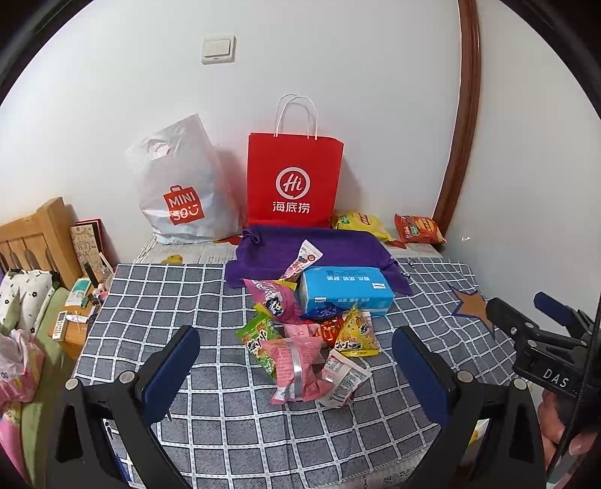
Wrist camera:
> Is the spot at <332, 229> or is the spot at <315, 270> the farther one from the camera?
the spot at <332, 229>
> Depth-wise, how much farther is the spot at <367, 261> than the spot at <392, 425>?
~31.8 centimetres
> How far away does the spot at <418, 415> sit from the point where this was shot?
~23.6 centimetres
